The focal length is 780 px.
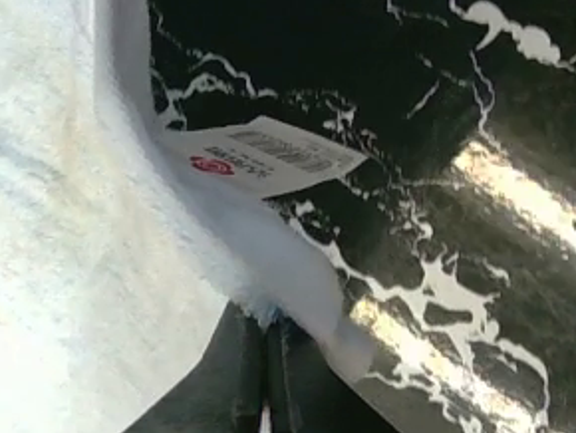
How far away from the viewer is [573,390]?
0.878ft

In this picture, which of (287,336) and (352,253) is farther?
(352,253)

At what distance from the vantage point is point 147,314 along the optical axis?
32.6 cm

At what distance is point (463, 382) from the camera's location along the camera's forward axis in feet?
0.939

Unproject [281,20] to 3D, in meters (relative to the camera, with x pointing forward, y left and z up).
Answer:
(0.250, 0.002, 0.063)

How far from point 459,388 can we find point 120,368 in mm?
150

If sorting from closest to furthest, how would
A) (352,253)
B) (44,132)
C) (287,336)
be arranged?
(287,336), (352,253), (44,132)

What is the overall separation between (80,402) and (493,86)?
246 millimetres

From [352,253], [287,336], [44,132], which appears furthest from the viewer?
[44,132]

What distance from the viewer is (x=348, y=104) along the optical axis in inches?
9.98

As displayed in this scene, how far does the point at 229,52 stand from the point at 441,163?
0.080 metres

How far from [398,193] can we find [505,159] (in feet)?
0.124

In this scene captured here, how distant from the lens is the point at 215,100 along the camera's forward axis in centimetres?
27.5

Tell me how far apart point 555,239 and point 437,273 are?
42 millimetres

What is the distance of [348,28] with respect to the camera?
0.791ft

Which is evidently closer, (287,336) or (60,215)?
(287,336)

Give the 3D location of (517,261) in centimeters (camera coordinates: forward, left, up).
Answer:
(25.4, -7.4, -1.4)

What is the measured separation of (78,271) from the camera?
0.333m

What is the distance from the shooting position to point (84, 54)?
11.08 inches

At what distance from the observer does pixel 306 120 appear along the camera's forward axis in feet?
0.861

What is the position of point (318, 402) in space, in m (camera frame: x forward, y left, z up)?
(0.093, -0.004, -0.022)

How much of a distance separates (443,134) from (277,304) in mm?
127
